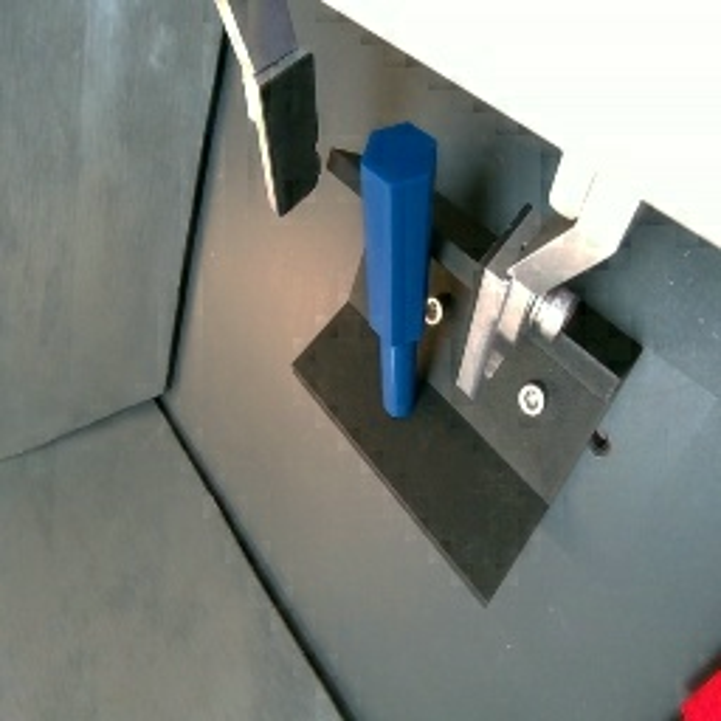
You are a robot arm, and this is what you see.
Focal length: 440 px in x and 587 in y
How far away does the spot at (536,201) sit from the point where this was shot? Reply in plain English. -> Roughly 17.4 cm.
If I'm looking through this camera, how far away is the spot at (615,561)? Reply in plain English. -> 17.0 cm from the camera.
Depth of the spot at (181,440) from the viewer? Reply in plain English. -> 37.7 cm from the camera.
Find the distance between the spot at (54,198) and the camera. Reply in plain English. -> Approximately 30.8 cm.
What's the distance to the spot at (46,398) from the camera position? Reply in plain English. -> Roughly 37.1 cm.
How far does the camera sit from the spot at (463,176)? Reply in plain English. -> Looks like 19.2 cm.
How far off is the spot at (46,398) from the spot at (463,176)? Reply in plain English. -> I'd say 36.7 cm.
